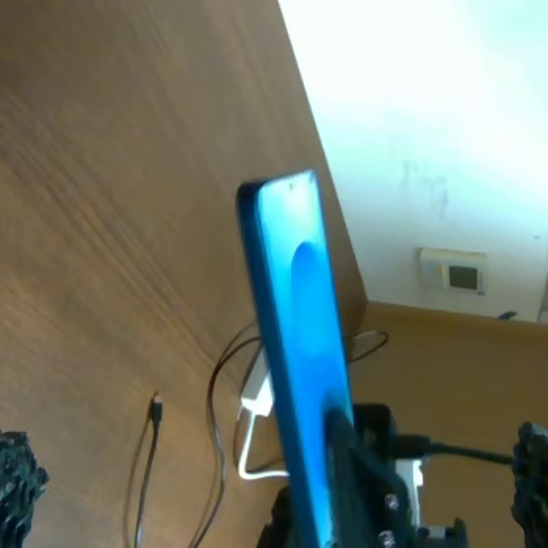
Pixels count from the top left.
What left/right and up/down correction puts the slim blue-screened phone at <281, 215> dead ahead of the jaws (cm)? right by 0.1 and up by 1.3
How far does the arm still need to advance before the fingertips are even with the slim blue-screened phone at <281, 215> (cm)? 10.3
